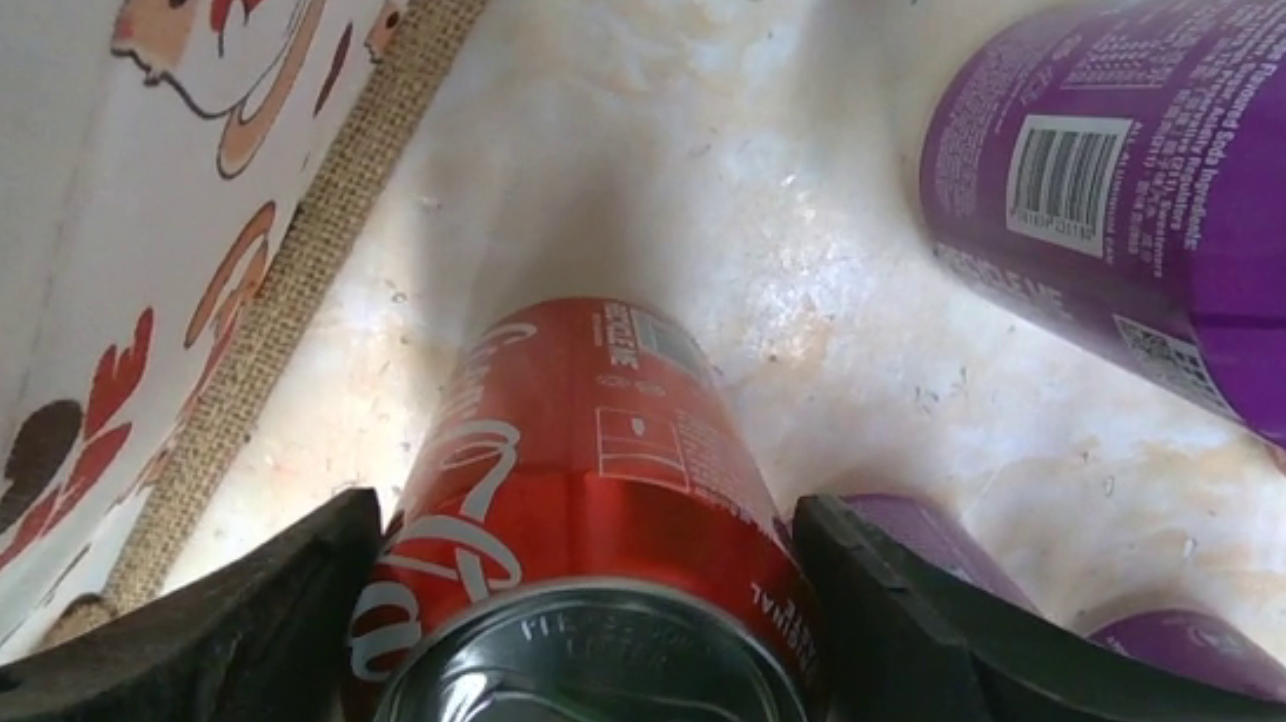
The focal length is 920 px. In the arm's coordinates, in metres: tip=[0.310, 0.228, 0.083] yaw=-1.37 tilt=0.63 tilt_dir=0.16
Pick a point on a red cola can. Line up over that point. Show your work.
Red cola can: at (586, 692)
Spot straight below the gripper: (592, 506)
Error right in the picture ≈ -0.002 m
Error up in the picture ≈ -0.003 m
Picture right, in the arm's axes = (cos(yaw), sin(yaw)) = (cos(-1.37), sin(-1.37)) = (0.199, -0.980)
Picture up, in the arm's axes = (-sin(yaw), cos(yaw)) = (0.980, 0.199)
Move = error right × picture right + error up × picture up = -0.002 × (0.199, -0.980) + (-0.003) × (0.980, 0.199) = (-0.003, 0.001) m
Goal = tip + move = (0.310, 0.228) + (-0.003, 0.001) = (0.307, 0.229) m
Length of the move = √((-0.003)² + 0.001²) = 0.003 m
Lined up before moving (within 0.02 m)? 0.003 < 0.02, so yes
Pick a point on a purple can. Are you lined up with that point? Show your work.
Purple can: at (1141, 175)
Spot straight below the gripper: (592, 506)
Error right in the picture ≈ 0.071 m
Error up in the picture ≈ 0.054 m
Picture right, in the arm's axes = (cos(yaw), sin(yaw)) = (cos(-1.37), sin(-1.37)) = (0.199, -0.980)
Picture up, in the arm's axes = (-sin(yaw), cos(yaw)) = (0.980, 0.199)
Move = error right × picture right + error up × picture up = 0.071 × (0.199, -0.980) + 0.054 × (0.980, 0.199) = (0.067, -0.059) m
Goal = tip + move = (0.310, 0.228) + (0.067, -0.059) = (0.377, 0.169) m
Length of the move = √(0.067² + (-0.059)²) = 0.089 m
Lined up (within 0.02 m)? 0.089 ≥ 0.02, so no
